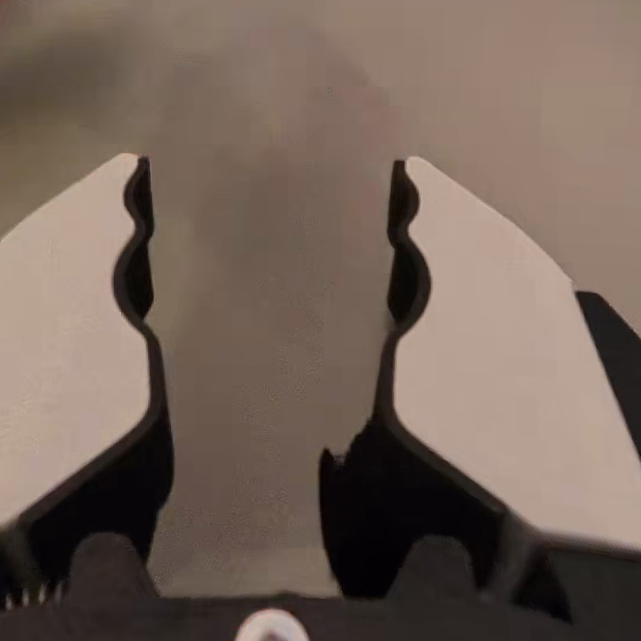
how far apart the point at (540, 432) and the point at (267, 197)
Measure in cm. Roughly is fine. 22 centimetres
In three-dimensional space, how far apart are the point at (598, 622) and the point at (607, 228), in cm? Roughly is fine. 19 centimetres
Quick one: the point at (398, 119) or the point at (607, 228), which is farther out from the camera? the point at (398, 119)
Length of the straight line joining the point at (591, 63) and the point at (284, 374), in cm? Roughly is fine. 17 centimetres
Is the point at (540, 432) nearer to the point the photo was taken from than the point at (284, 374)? yes
